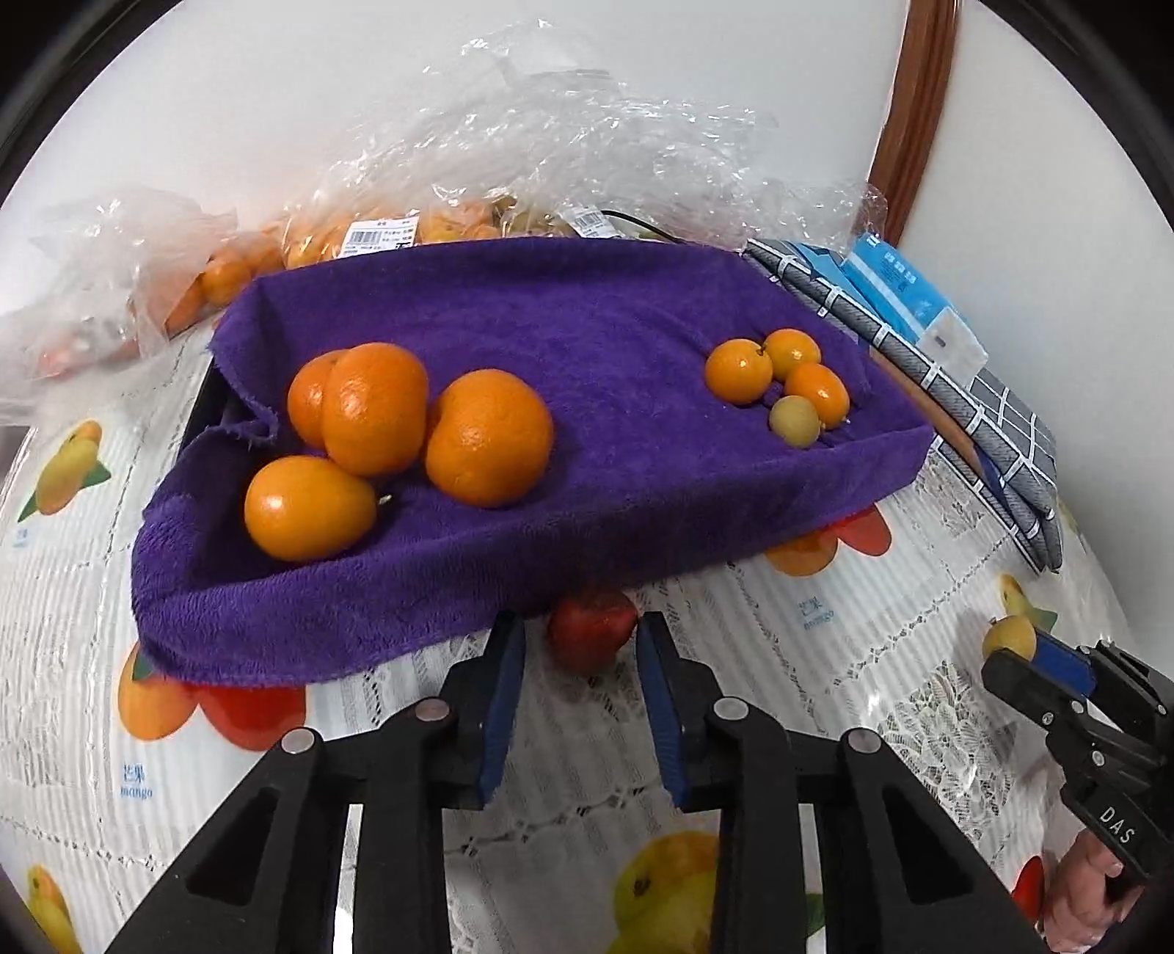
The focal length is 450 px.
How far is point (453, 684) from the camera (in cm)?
8.6
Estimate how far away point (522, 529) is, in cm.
10.6
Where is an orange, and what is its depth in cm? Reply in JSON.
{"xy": [491, 428], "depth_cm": 12.6}
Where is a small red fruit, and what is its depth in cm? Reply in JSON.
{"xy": [588, 627], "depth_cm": 11.3}
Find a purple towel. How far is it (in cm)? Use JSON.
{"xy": [719, 488], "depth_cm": 12.6}
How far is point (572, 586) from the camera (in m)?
0.124
